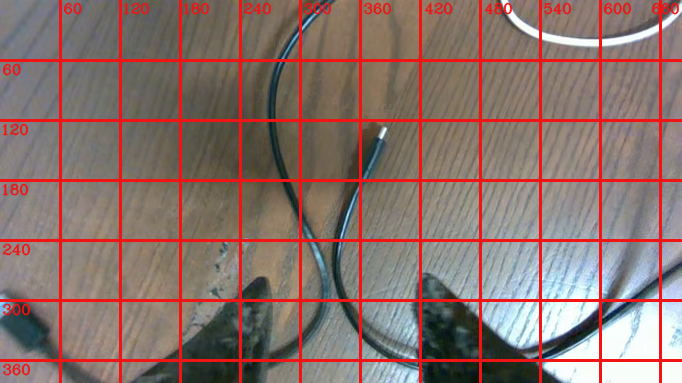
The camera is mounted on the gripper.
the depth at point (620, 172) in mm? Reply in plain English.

The camera is separated from point (620, 172) by 179mm.

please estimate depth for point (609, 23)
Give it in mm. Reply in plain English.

In this image, the depth of point (609, 23) is roughly 180mm.

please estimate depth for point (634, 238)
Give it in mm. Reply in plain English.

The camera is separated from point (634, 238) by 177mm.

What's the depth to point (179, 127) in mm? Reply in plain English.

The distance between the lens and point (179, 127) is 212mm.

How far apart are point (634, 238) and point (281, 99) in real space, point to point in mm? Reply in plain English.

As the crow flies, point (634, 238) to point (281, 99) is 204mm.

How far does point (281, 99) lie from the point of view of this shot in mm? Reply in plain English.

The distance from the camera to point (281, 99) is 203mm.

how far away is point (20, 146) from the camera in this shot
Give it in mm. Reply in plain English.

The depth of point (20, 146) is 225mm.

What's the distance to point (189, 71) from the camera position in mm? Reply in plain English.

Measured from the camera, point (189, 71) is 211mm away.

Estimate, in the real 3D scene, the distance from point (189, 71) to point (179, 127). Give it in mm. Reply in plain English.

Taking depth into account, point (189, 71) and point (179, 127) are 34mm apart.

